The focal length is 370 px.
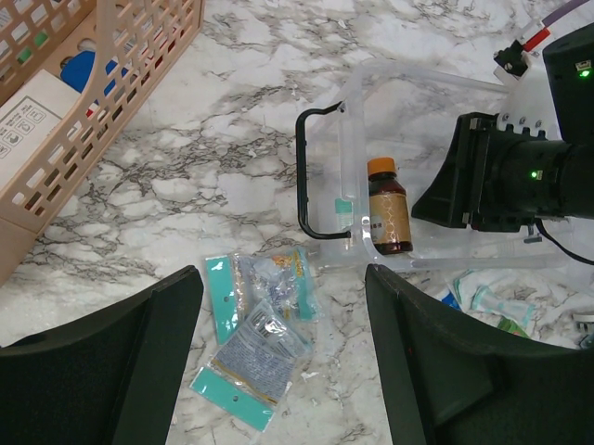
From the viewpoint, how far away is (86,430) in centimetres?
7.0

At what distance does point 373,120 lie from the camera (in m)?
0.420

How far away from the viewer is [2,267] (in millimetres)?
261

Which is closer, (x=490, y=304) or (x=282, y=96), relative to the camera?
(x=282, y=96)

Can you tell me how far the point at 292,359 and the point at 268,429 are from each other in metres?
0.068

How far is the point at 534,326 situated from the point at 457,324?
1.502ft

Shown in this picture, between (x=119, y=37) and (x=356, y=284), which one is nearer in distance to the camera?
(x=119, y=37)

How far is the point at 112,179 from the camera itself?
31.7 centimetres

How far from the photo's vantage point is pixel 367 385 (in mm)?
364

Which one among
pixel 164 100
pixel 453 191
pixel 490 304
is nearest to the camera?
pixel 453 191

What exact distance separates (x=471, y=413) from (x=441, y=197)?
31.3 centimetres

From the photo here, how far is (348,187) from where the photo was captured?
26.1 centimetres

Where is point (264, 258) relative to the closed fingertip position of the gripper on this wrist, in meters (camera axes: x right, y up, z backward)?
(-0.027, -0.011, -0.195)

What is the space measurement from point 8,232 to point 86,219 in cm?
6.6

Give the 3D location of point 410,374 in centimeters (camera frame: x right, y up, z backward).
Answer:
(2.8, -3.7, -9.2)

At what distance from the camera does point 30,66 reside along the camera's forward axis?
298 mm

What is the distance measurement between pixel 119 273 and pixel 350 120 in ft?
0.746

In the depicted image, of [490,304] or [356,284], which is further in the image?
[490,304]

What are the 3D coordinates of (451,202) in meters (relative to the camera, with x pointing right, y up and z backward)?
(0.135, 0.022, -0.323)

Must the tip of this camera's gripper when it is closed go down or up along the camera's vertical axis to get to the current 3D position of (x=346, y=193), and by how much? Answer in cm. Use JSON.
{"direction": "up", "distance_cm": 4.3}

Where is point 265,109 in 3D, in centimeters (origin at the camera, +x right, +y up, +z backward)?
(-3.6, 12.2, -37.7)

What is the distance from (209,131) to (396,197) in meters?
0.194

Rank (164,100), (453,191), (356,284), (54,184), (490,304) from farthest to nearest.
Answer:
(490,304) > (356,284) > (164,100) > (453,191) > (54,184)

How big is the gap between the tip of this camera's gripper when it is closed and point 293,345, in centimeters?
19.7

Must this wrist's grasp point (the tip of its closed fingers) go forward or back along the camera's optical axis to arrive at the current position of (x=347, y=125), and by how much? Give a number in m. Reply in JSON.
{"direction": "forward", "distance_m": 0.120}

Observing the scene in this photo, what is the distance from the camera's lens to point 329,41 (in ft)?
1.375

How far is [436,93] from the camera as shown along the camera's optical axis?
463 mm
